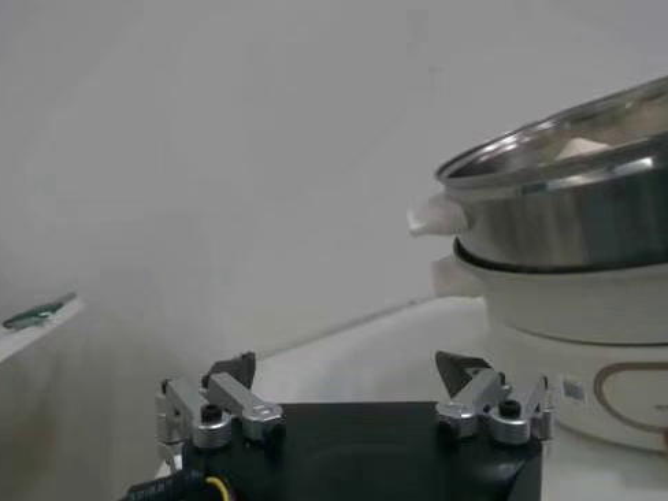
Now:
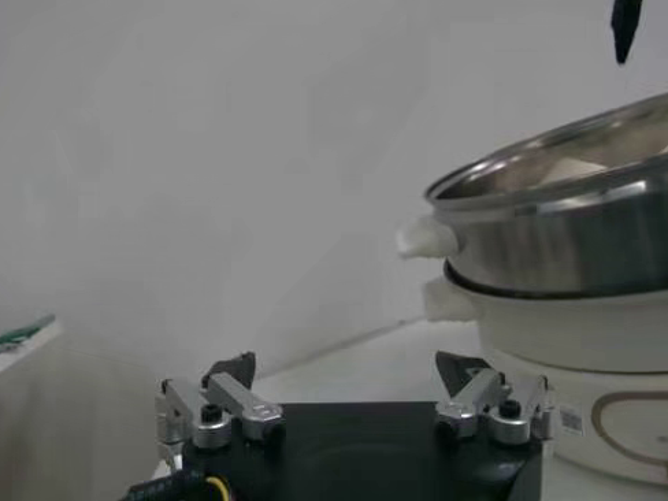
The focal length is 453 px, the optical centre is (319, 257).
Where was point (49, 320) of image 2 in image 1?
[71, 298]
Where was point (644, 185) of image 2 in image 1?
[649, 162]
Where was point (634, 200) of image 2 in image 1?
[640, 176]
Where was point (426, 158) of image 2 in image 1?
[438, 139]
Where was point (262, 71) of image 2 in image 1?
[275, 53]
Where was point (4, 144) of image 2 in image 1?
[25, 126]
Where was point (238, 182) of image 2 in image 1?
[252, 163]
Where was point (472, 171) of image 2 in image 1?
[484, 152]
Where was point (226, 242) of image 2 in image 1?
[240, 223]
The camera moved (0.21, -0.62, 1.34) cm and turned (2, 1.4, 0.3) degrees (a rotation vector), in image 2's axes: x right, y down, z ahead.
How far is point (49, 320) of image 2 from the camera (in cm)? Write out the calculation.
Same point in image 1: (71, 298)
Lens distortion: small
Corrected for the turn = (71, 298) rotated by (-2, -1.4, -0.3) degrees = (56, 316)
Disparity in x = 56 − 49 = 7 px, too small to triangulate
Depth by eye ≈ 59.6 cm
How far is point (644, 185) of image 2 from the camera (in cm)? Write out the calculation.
Same point in image 1: (649, 162)
Lens distortion: small
Corrected for the turn = (649, 162) rotated by (-2, -1.4, -0.3) degrees = (630, 178)
Disparity in x = 630 − 644 = -14 px
Pixels from centre = 630 − 319 = 311 px
Depth = (focal length × move right − pixels from centre × move ahead) / disparity = (453 × 0.21 − 311 × 1.34) / (-14) = (95.13 − 416.74) / (-14) = -321.61 / (-14) = 23.0 cm
